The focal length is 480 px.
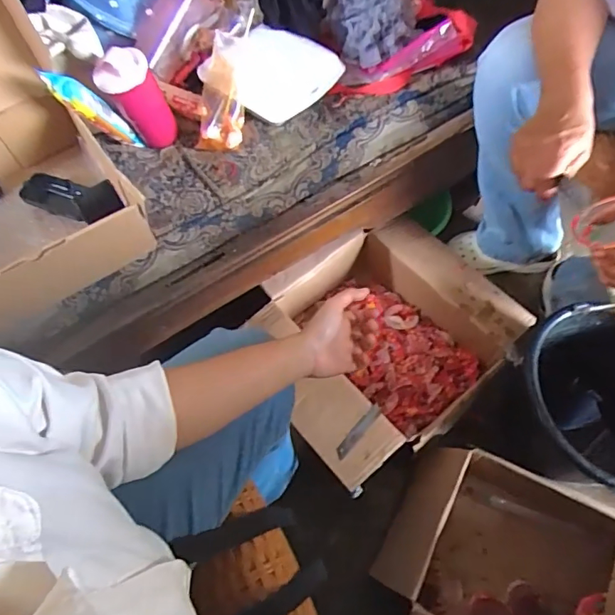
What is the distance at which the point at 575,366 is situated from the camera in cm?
94.6

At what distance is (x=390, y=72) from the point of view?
810 mm

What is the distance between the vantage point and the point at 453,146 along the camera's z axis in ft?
2.827

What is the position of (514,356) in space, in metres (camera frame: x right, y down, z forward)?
(0.407, 0.096, 0.945)

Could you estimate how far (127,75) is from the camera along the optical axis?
2.169ft

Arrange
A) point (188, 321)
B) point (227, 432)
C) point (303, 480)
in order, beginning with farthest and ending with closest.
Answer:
point (303, 480) > point (188, 321) > point (227, 432)

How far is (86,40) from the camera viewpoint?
733mm

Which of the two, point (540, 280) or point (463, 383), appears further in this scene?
point (540, 280)

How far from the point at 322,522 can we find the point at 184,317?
416mm

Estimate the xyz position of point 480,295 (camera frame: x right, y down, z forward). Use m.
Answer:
(0.316, -0.022, 0.883)

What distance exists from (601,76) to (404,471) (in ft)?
2.234

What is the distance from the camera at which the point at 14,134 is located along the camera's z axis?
2.270ft

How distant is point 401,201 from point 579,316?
357 mm

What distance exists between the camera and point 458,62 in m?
0.817

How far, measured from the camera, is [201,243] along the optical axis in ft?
2.352

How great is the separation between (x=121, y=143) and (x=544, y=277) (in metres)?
0.874

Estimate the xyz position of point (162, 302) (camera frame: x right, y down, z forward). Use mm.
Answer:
(-210, -7, 700)

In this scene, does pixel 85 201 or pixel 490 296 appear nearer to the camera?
pixel 85 201

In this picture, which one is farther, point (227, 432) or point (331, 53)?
point (331, 53)

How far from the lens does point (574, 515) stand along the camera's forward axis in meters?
0.788

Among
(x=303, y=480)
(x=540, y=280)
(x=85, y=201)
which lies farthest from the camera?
(x=540, y=280)

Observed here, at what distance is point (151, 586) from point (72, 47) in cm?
75.3

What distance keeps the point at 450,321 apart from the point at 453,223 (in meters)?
0.294
